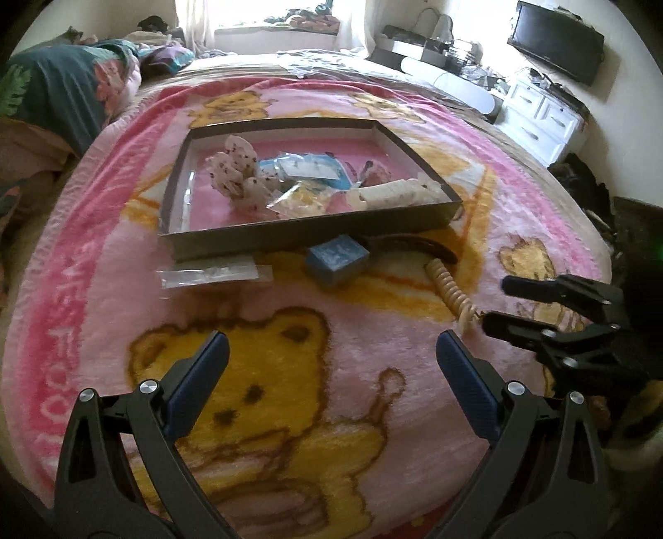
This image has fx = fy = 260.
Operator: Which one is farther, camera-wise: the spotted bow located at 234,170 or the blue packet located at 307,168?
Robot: blue packet
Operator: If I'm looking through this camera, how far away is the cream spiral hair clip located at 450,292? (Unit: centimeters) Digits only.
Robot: 20.3
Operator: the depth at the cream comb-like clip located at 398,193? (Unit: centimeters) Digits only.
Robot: 23.9
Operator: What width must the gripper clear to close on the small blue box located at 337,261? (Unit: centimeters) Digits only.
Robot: 3.4
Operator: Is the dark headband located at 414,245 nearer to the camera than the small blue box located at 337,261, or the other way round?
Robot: small blue box
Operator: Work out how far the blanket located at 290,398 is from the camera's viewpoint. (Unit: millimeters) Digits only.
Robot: 144
